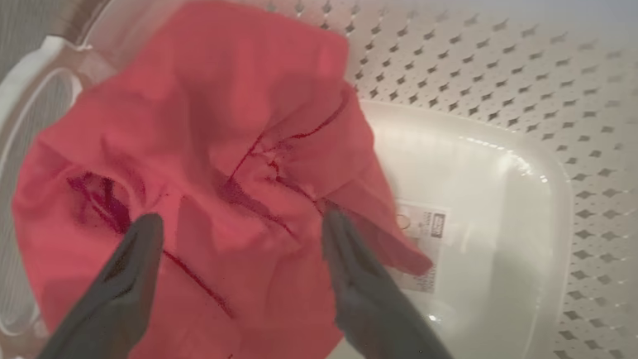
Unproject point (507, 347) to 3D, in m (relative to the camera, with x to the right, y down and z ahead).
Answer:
(0.117, 0.106, 0.275)

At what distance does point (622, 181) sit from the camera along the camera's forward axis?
21.8 centimetres

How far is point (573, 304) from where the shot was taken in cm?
24.7

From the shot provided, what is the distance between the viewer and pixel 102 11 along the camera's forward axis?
0.149 metres

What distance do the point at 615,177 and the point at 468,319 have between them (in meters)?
0.122

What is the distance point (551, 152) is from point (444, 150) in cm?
6.2

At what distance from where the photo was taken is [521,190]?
0.284m

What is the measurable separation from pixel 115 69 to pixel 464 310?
0.255 m

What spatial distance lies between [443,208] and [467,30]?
0.439 feet

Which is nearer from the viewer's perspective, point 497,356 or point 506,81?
point 506,81

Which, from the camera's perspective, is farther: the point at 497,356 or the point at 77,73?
the point at 497,356

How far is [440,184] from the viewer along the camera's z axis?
28.8cm

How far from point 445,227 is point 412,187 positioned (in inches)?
1.34

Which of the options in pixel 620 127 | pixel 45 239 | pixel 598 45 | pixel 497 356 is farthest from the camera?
pixel 497 356

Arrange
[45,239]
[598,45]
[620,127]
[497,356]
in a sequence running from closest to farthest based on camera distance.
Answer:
[45,239] < [598,45] < [620,127] < [497,356]

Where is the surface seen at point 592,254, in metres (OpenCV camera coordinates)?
(0.145, 0.040, 0.240)

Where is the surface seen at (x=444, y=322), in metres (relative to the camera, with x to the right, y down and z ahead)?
(0.080, 0.093, 0.281)

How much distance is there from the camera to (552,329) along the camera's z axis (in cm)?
25.7

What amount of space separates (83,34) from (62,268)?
0.301 feet

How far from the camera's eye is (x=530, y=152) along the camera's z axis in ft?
0.852

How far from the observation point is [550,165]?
255 mm

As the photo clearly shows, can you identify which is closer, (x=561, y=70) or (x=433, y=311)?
(x=561, y=70)

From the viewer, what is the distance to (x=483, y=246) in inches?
11.34
